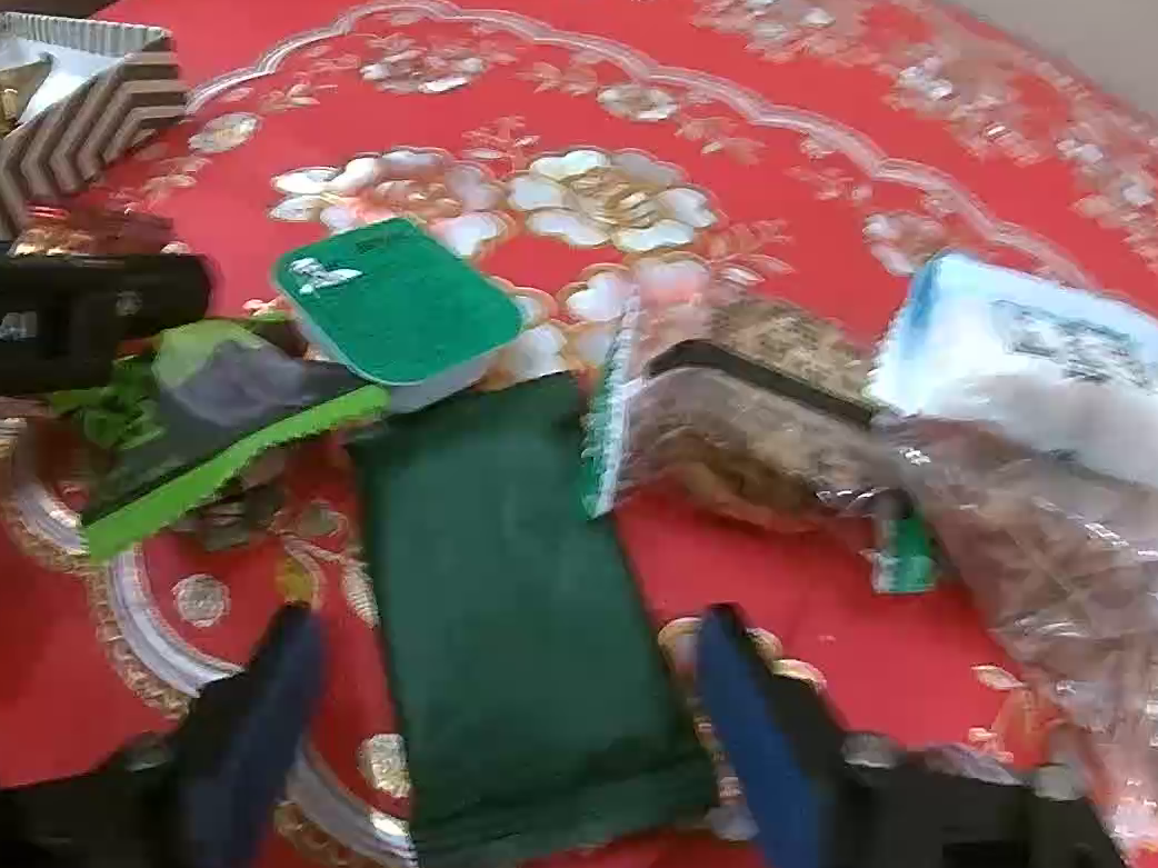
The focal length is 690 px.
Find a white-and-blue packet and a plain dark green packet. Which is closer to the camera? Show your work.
White-and-blue packet: pixel (1060, 383), depth ≈ 8.4 cm
Plain dark green packet: pixel (526, 631), depth ≈ 11.8 cm
Depths: 8.4 < 11.8
Closer: white-and-blue packet
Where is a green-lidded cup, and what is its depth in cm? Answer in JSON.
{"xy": [406, 319], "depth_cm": 14.4}
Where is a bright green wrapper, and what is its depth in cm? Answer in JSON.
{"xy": [213, 439], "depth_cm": 11.0}
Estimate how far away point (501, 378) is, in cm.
15.7
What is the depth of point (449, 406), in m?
0.144
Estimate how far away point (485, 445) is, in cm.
13.8
